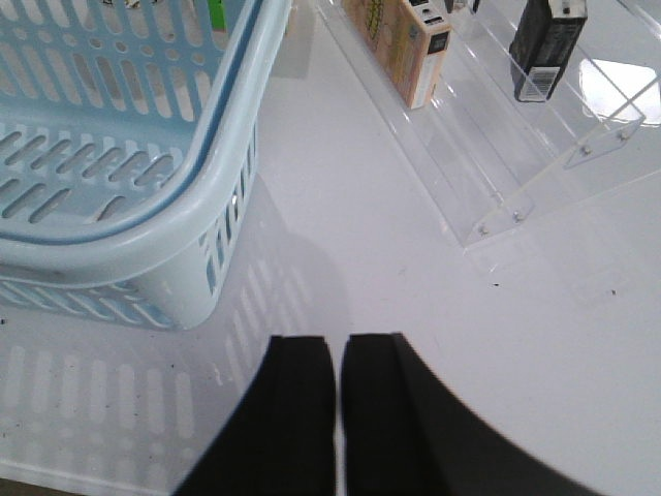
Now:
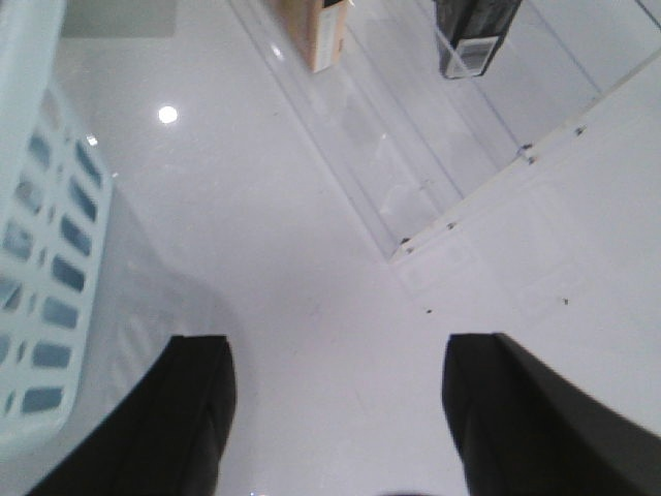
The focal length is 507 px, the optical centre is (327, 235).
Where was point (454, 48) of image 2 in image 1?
[527, 73]
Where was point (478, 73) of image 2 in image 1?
[544, 98]
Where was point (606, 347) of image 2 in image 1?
[649, 333]
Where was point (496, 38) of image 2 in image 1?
[558, 68]
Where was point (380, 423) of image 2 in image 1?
[452, 365]
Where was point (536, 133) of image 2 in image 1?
[587, 168]
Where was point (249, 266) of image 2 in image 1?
[351, 236]
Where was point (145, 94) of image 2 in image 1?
[283, 114]
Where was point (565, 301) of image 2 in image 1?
[613, 292]
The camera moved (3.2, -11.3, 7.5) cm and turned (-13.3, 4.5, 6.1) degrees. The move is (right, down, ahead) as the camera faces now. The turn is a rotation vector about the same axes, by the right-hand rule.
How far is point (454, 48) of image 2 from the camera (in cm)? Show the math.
In image 1: (527, 73)
Lens distortion: small
Corrected for the turn = (527, 73) rotated by (13.3, -4.5, -6.1) degrees = (476, -84)
Shift in y = -84 − 48 = -132 px
Pixels from centre = -84 − 235 = -319 px
Depth = (focal length × move down − pixels from centre × move ahead) ÷ shift = (507 × (-11.3) − (-319) × 7.5) ÷ (-132) = (-5729.1 − (-2392.5)) ÷ (-132) = -3336.6 ÷ (-132) = 25.3 cm
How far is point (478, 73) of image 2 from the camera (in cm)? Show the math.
In image 1: (544, 98)
Lens distortion: small
Corrected for the turn = (544, 98) rotated by (13.3, -4.5, -6.1) degrees = (494, -55)
Shift in y = -55 − 73 = -128 px
Pixels from centre = -55 − 235 = -290 px
Depth = (focal length × move down − pixels from centre × move ahead) ÷ shift = (507 × (-11.3) − (-290) × 7.5) ÷ (-128) = (-5729.1 − (-2175)) ÷ (-128) = -3554.1 ÷ (-128) = 27.8 cm
